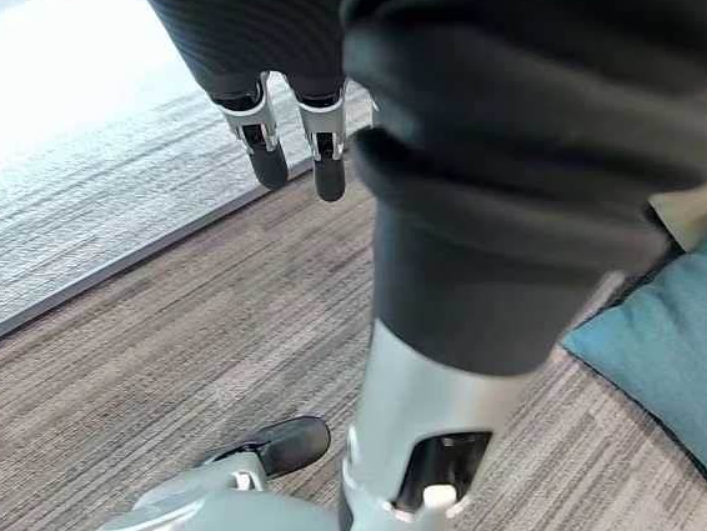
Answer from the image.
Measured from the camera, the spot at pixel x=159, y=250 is 0.60m away.
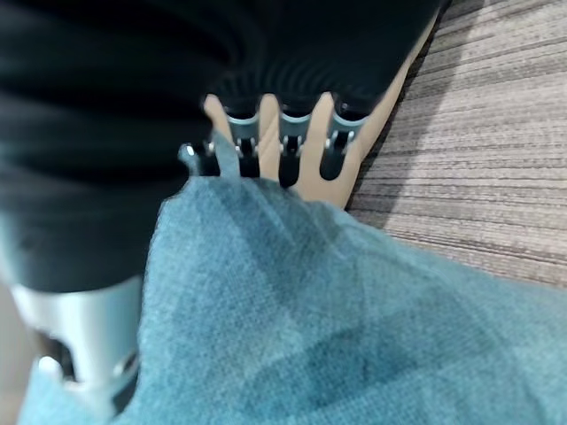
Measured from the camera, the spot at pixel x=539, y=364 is 0.10m away.
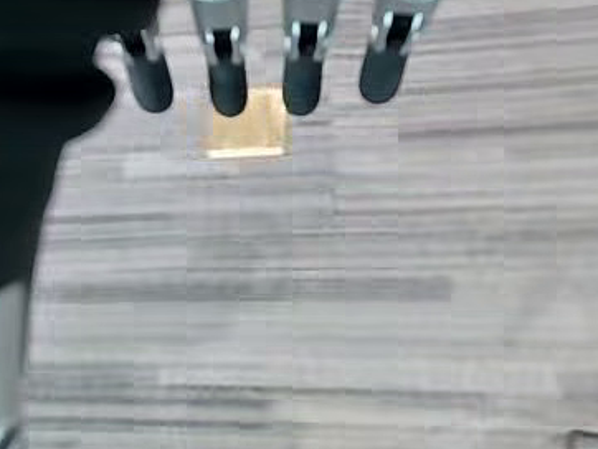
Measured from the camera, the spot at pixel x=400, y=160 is 0.65m away.
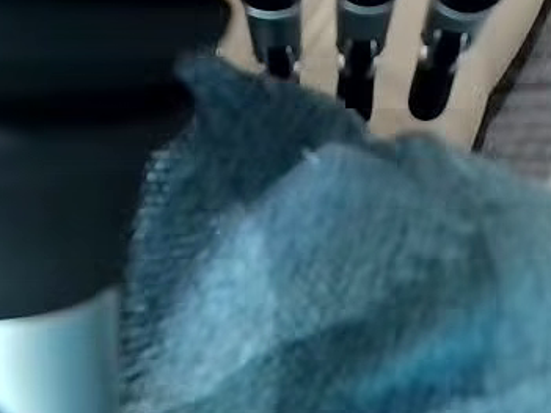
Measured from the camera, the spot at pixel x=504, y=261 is 0.11m away.
